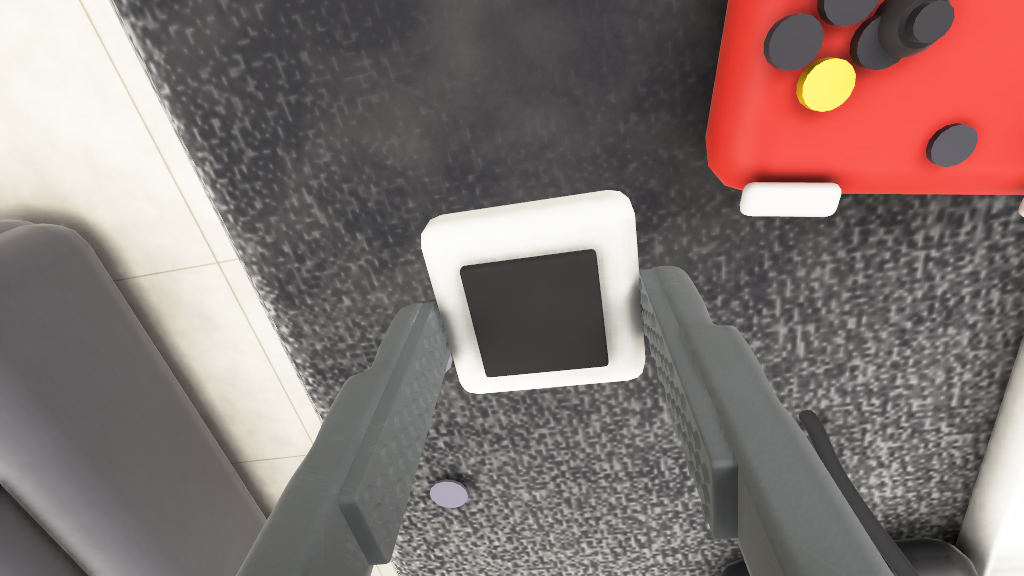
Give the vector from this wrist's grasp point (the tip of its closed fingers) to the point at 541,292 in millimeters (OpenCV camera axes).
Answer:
(-1, -1, -21)

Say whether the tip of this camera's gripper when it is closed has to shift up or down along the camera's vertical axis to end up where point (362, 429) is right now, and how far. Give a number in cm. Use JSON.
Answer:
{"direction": "down", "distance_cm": 2.3}

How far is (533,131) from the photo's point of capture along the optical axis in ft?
0.80

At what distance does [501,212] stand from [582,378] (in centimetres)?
4.7

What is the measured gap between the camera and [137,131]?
988 mm

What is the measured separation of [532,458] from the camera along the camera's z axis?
351 millimetres

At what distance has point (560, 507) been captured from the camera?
373 mm

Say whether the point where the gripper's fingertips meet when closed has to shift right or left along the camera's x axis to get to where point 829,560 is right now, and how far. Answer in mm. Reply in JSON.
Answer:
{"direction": "right", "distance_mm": 25}

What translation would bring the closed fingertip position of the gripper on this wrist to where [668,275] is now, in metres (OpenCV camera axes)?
(0.028, -0.005, -0.023)

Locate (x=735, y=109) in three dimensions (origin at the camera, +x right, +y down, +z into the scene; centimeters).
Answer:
(8.9, -7.1, 19.9)

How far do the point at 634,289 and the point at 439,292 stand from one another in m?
0.05

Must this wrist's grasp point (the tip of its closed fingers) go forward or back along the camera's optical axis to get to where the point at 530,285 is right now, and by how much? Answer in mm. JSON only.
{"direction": "back", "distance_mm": 22}

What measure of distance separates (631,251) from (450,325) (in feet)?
0.15

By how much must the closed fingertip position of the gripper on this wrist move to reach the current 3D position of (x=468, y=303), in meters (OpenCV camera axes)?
(-0.018, 0.002, -0.018)

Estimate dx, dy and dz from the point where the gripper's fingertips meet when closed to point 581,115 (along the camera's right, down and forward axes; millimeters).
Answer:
(26, -85, 106)

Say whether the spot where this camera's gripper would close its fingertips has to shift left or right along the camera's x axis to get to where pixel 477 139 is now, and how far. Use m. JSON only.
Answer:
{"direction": "left", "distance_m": 0.025}

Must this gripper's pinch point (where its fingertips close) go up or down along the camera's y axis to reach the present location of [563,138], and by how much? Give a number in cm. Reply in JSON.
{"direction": "up", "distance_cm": 7.5}

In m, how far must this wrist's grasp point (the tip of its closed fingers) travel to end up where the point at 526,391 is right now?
0.20

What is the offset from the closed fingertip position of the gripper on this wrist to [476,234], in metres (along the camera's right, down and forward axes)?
(-0.016, -0.014, -0.023)

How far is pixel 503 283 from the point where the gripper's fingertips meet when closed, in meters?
0.02
